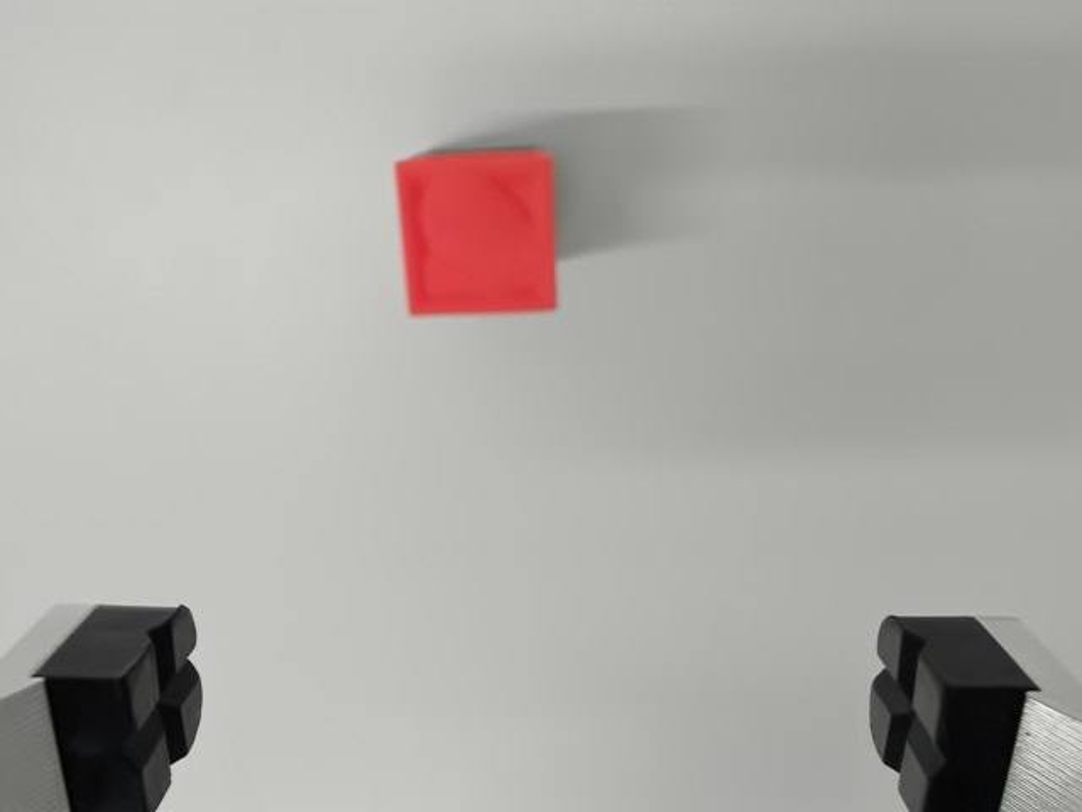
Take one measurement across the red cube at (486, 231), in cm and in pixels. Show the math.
Physical size ~ 5.4 cm
Edges: (401, 234), (553, 230)
Size in pixels = sqrt((553 - 401)**2 + (234 - 230)**2) = 152 px
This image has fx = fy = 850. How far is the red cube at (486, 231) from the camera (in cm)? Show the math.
Depth = focal length * physical size / size in pixels = 850 * 5.4 / 152 = 30.2 cm
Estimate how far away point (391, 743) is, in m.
0.50
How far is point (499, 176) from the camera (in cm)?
29.8
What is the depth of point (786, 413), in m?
0.44
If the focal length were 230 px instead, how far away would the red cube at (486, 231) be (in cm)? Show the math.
Depth = focal length * physical size / size in pixels = 230 * 5.4 / 152 = 8.2 cm
